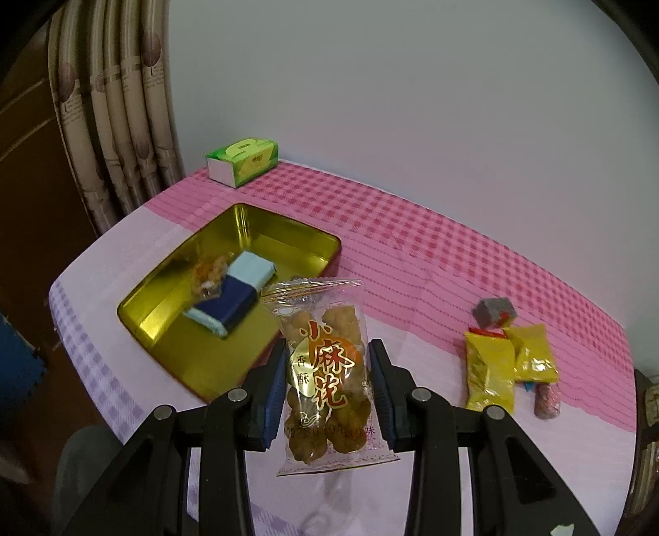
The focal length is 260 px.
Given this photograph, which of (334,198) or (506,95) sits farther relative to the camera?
(334,198)

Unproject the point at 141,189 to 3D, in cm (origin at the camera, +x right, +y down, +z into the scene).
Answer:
(-71.0, -30.5, 74.1)

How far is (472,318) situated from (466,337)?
6.4 cm

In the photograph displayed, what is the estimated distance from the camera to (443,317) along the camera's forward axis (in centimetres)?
30.9

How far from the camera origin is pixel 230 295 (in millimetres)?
284

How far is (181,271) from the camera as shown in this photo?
307mm

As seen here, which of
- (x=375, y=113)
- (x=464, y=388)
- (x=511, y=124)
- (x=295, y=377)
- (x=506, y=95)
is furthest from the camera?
(x=375, y=113)

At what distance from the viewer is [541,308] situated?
0.331 metres

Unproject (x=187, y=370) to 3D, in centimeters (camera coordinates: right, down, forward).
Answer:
(-15.5, 10.9, 23.0)

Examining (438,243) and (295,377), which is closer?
(295,377)

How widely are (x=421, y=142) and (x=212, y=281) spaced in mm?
420

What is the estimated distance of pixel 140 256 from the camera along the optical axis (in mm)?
347

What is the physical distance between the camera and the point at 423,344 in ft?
0.918

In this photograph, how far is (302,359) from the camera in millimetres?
101

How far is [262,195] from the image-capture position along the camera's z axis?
1.553 ft

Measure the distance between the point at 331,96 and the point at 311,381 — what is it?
51.8cm

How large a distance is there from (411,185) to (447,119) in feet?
0.523

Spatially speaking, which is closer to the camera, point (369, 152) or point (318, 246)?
point (318, 246)

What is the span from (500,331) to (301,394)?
0.323 m

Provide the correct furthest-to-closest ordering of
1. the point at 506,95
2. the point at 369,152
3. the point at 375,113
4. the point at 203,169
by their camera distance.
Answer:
the point at 203,169 → the point at 369,152 → the point at 375,113 → the point at 506,95

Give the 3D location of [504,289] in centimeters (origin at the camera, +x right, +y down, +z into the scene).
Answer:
(29.4, 3.3, 35.5)

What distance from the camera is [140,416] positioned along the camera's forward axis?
17.8 cm

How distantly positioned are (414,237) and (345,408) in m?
0.375
